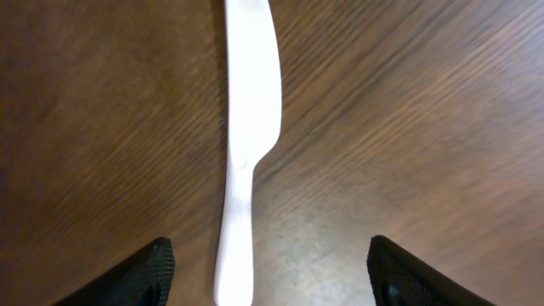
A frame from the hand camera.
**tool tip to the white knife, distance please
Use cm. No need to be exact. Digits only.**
7

